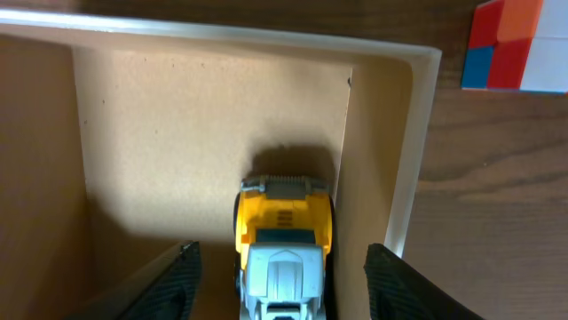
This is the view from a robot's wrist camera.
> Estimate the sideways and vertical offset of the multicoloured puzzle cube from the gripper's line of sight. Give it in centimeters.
right 11.8 cm, up 6.2 cm
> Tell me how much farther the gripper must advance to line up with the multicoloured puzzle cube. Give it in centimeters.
around 8.1 cm
